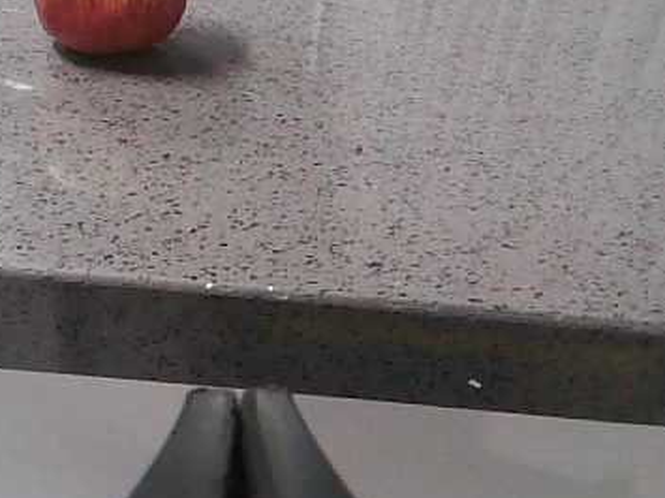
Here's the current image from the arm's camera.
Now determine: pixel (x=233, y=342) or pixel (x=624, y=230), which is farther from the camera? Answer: Pixel (x=624, y=230).
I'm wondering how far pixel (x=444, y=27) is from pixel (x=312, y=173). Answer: 0.178 metres.
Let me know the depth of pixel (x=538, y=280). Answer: 0.297 metres.
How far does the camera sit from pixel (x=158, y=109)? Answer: 0.360 metres.
